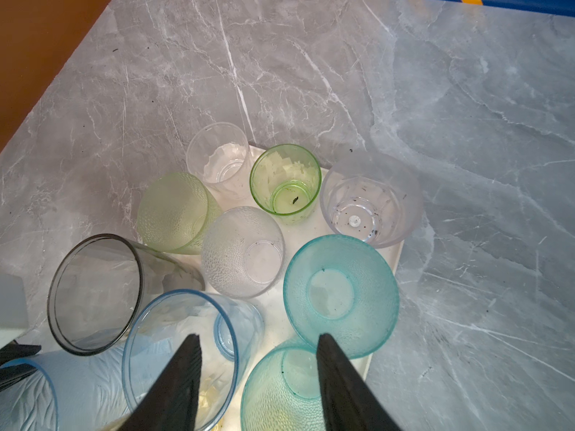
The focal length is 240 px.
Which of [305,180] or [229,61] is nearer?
[305,180]

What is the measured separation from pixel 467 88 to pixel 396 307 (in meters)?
0.317

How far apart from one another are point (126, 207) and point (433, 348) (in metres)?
0.429

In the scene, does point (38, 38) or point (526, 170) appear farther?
point (38, 38)

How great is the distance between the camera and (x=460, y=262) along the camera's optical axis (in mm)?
287

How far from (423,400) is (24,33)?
2.738 feet

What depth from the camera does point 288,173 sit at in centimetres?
30.5

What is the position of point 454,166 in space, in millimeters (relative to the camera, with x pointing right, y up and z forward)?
(200, 56, 316)

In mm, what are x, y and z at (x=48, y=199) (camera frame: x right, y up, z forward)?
(-409, 26, 371)

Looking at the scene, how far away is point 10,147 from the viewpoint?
1.361ft

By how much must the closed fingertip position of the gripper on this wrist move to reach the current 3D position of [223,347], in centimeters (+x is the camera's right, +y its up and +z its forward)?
(-6.5, -9.7, 18.7)

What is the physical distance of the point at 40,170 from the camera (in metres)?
0.390

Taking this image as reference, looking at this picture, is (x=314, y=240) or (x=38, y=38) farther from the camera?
(x=38, y=38)

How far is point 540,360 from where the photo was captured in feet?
0.849

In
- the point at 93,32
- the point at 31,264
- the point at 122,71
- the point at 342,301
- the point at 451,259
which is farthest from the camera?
the point at 93,32

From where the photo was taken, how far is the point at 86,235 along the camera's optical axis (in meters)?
0.346

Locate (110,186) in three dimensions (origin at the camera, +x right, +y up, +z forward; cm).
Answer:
(-28.8, 4.4, 36.4)

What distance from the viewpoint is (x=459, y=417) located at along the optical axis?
0.828 ft

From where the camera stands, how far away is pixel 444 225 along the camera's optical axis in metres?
0.299

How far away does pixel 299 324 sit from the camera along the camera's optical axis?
0.175 metres

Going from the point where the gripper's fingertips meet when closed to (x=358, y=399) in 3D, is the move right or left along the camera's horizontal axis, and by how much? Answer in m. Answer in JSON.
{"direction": "right", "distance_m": 0.029}

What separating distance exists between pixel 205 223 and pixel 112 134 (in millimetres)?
319

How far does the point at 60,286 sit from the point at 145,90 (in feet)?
1.184

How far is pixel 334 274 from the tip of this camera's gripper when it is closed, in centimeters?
9.9

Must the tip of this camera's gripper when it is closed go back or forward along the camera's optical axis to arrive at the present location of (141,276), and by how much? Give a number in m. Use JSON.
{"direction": "forward", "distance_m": 0.074}

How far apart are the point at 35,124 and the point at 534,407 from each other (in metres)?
0.810

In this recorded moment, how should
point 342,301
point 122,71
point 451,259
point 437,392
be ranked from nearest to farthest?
point 342,301
point 437,392
point 451,259
point 122,71
